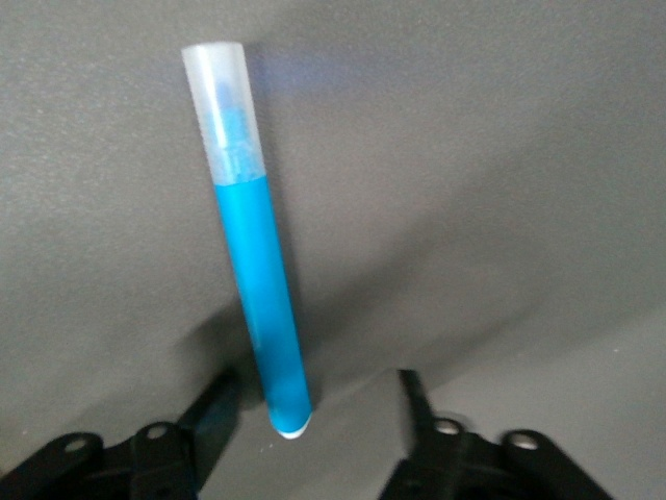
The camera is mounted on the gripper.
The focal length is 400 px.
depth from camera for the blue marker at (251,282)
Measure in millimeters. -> Roughly 123 millimeters.
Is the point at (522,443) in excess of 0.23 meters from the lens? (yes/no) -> No.
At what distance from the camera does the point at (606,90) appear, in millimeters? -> Roughly 127 millimeters.
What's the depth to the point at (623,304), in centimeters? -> Roughly 16.2 centimeters.
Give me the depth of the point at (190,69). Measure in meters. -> Roughly 0.101 meters.
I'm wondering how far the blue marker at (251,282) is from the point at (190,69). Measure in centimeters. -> Roughly 6.1 centimeters.
